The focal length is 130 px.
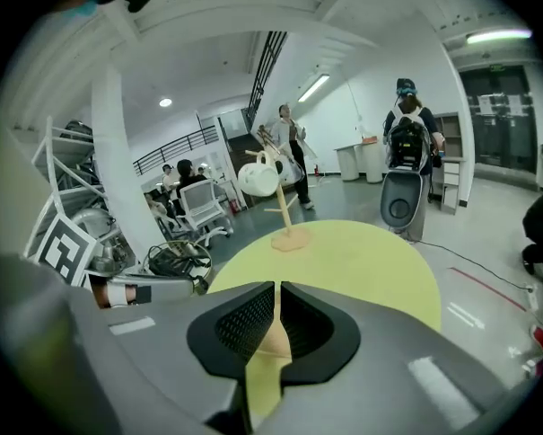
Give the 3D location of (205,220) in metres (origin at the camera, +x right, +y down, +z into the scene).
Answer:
(-0.786, 0.038, 1.546)

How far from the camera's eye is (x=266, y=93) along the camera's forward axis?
277.7 centimetres

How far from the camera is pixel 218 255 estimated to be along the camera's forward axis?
147.0 cm

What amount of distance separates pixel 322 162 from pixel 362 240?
3924 millimetres

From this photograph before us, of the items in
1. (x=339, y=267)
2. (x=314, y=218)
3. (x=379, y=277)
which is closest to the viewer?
(x=379, y=277)

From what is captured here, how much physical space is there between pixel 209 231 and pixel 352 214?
189.9 cm

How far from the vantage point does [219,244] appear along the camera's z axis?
1.750 metres

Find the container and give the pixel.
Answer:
(275, 341)

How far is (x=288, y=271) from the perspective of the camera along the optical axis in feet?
1.183

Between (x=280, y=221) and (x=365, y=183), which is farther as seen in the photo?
(x=365, y=183)

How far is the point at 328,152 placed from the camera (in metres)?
3.278

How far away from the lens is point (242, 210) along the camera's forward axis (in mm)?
2966

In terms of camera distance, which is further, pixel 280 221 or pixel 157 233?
pixel 280 221

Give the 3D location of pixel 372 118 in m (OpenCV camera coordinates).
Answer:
(1.822, -1.824, 1.788)

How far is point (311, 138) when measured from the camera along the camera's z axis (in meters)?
3.653

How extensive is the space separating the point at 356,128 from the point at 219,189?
3.030 m

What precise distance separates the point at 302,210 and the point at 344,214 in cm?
65.6

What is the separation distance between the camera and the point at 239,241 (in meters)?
1.669
